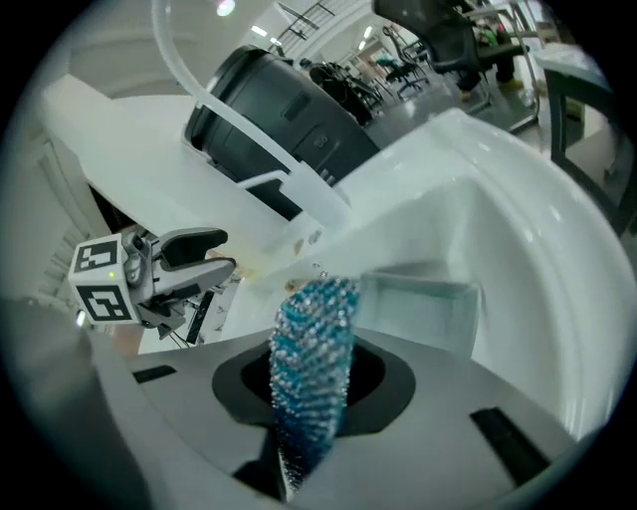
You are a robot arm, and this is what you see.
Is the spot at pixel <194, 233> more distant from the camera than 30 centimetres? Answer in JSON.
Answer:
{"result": false}
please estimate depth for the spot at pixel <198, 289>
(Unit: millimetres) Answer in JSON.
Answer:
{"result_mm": 140}
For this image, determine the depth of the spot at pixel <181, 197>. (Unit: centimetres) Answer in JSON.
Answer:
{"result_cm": 36.2}
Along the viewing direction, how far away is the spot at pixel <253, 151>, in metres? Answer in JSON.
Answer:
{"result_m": 0.511}
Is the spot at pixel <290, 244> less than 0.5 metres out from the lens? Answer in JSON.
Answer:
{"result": true}
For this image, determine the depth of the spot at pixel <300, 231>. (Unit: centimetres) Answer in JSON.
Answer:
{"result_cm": 33.7}
